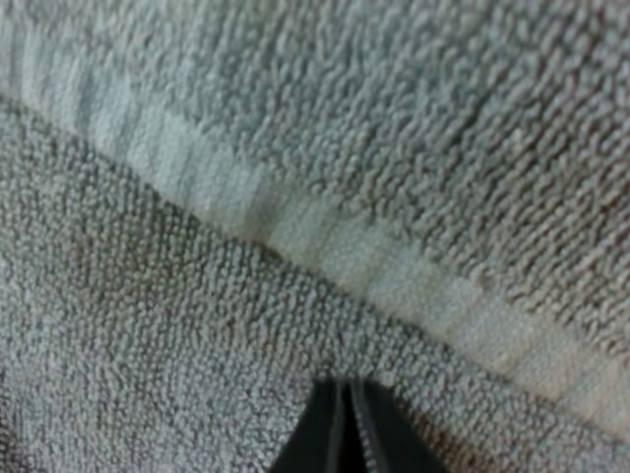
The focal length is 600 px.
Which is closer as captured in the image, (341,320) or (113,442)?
(341,320)

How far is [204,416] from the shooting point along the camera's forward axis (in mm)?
142

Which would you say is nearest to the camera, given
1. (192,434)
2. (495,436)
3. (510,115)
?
(510,115)

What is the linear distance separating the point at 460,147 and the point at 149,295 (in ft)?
0.244

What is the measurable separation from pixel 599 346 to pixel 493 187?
36mm

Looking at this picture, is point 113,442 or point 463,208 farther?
point 113,442

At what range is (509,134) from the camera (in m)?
0.097

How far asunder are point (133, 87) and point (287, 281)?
0.154 feet

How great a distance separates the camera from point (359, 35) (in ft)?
0.316

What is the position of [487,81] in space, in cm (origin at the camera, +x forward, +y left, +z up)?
(9.5, -2.6, 2.6)

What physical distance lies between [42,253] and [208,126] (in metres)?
0.052

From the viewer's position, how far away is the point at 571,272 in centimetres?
10.5

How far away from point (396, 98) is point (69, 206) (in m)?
0.072

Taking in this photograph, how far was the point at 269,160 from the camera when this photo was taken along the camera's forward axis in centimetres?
10.9

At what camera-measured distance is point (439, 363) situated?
118 mm

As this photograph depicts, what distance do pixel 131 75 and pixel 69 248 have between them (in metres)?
0.042

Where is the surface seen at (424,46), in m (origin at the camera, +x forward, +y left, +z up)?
(0.095, -0.016, 0.031)

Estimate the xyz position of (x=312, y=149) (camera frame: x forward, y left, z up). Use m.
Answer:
(0.106, 0.002, 0.017)

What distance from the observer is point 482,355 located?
114 mm

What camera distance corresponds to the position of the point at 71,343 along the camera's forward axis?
14.3cm

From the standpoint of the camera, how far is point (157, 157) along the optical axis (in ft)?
0.377

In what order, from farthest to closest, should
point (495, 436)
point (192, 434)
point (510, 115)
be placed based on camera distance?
point (192, 434) → point (495, 436) → point (510, 115)

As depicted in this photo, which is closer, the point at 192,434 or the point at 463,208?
the point at 463,208
